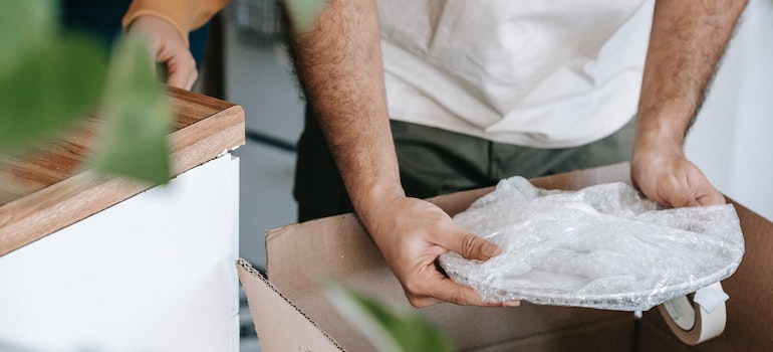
1. Distance of the bubble wrap from the lens, in meters? Roughly is fine.
Measured from the camera, the bubble wrap is 1.2 m away.
2. Between the dark trousers at pixel (444, 163) and the packing tape roll at pixel (697, 315), what's the distance, in meters? Roughly is fine.
As the crow flies, the dark trousers at pixel (444, 163) to the packing tape roll at pixel (697, 315) is 0.4 m.
3. Please compare the spot at pixel (681, 264) and the dark trousers and say which is nearer to the camera.
Comparing the spot at pixel (681, 264) with the dark trousers, the nearer to the camera is the spot at pixel (681, 264).
4. How far is the packing tape roll from where the picture was taken, in meters? Roughly is fine.
Along the camera's viewing axis, the packing tape roll is 1.3 m out.
5. distance from camera to the spot at pixel (653, 128), in meters? Roughly is fine.
Seen from the camera, the spot at pixel (653, 128) lies at a depth of 1.4 m.
6. If I'm looking through this camera, how far away is the spot at pixel (452, 62), in meters? Roughly is fine.
The spot at pixel (452, 62) appears at a camera distance of 1.5 m.
7. Camera-to-spot at pixel (417, 109) range, in meters? Roughly is fine.
From the look of it, the spot at pixel (417, 109) is 1.6 m from the camera.
8. The spot at pixel (452, 62) is how far from the bubble wrap at pixel (593, 246), in meters? Roughly is fine.
The distance from the bubble wrap at pixel (593, 246) to the spot at pixel (452, 62) is 0.4 m.
